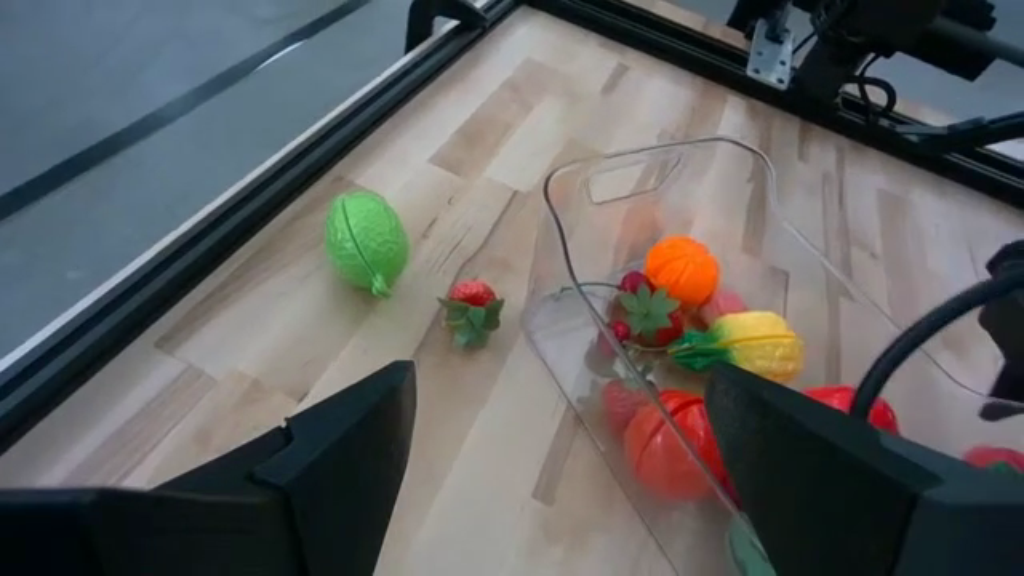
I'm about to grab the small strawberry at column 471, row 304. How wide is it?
I'd put it at 1.4 inches.
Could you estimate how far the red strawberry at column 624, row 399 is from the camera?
Estimated at 11.4 inches.
